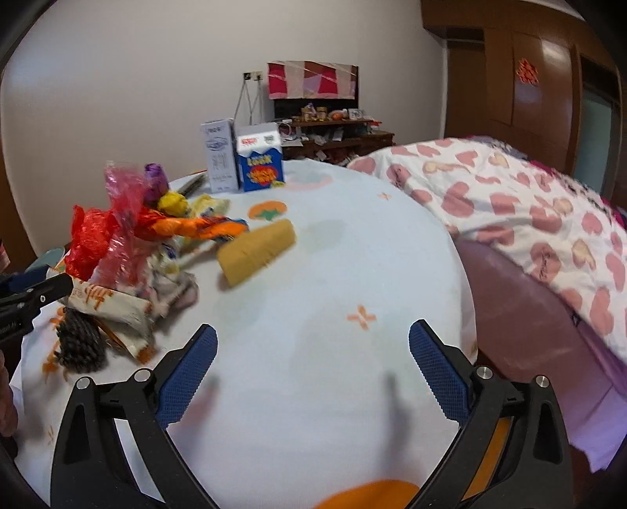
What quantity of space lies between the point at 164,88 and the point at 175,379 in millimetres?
2224

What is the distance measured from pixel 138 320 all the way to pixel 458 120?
14.372ft

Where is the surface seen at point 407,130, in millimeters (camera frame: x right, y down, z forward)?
(1396, -1805, 2937)

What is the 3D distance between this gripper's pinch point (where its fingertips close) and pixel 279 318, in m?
0.053

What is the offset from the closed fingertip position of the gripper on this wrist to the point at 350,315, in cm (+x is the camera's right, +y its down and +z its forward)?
(2.9, 0.7, 4.3)

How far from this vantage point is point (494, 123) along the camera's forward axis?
2.164 metres

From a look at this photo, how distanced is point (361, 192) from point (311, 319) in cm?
24.1

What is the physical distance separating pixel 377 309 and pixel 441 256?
0.107 m

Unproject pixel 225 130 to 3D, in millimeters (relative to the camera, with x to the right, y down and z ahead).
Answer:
(-143, -214, 352)

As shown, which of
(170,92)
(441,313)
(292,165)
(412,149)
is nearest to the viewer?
(441,313)

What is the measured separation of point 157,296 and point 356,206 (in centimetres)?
25.9

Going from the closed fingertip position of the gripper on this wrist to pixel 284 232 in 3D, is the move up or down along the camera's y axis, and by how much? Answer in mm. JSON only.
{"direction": "up", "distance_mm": 60}

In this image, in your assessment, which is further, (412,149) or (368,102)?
(368,102)

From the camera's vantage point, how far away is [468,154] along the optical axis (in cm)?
85.4

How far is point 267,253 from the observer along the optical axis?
228 mm

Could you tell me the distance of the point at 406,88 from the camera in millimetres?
2525

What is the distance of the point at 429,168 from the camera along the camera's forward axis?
2.365 feet

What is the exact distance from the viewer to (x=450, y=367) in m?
0.070

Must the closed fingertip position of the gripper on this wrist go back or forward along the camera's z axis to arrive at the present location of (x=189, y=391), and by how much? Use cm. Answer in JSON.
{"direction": "back", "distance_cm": 5.3}

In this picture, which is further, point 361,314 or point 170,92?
point 170,92

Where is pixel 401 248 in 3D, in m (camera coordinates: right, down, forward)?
(0.093, -0.008, 0.235)

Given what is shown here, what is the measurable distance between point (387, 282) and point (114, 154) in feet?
7.401

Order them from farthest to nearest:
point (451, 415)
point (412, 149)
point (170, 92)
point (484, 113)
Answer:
point (484, 113), point (170, 92), point (412, 149), point (451, 415)

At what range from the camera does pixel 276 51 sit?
5.298 feet

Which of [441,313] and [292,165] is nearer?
[441,313]

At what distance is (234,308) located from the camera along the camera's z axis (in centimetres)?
18.8

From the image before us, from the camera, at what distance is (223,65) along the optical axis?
1488 mm
